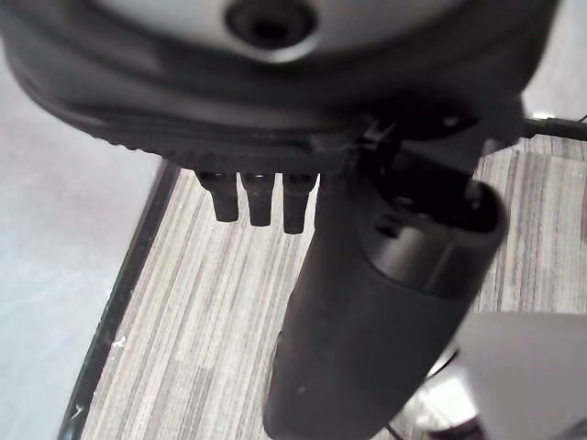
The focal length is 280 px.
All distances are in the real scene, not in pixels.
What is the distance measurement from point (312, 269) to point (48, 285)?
2.016ft

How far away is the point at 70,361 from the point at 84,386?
0.353ft

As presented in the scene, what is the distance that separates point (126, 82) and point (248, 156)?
0.03m

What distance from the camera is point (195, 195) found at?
780 mm

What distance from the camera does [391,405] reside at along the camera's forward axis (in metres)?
0.08

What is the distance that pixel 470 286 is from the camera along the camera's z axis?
0.186ft

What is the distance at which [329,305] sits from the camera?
74 mm

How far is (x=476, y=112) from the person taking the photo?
0.05 metres

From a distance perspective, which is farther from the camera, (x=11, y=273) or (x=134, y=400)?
(x=134, y=400)

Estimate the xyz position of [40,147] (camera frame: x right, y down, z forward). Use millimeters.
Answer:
(-395, -131, 429)

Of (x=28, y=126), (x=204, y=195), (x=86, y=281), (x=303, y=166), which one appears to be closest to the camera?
(x=303, y=166)

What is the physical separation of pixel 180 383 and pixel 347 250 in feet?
2.44

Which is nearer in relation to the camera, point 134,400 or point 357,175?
point 357,175

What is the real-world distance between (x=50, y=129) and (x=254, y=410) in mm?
652

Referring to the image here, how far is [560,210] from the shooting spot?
59.2cm

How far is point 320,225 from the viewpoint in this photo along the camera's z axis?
0.08 m

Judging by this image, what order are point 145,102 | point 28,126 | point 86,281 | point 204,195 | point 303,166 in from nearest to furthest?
point 145,102 → point 303,166 → point 28,126 → point 86,281 → point 204,195

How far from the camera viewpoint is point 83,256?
21.89 inches

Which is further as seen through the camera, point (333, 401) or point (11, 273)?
point (11, 273)

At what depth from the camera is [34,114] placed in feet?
1.34

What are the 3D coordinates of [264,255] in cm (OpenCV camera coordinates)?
(-7.5, 6.2, 69.4)

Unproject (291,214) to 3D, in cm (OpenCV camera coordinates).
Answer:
(-0.2, -0.8, 14.9)

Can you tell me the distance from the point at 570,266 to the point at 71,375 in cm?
107.1
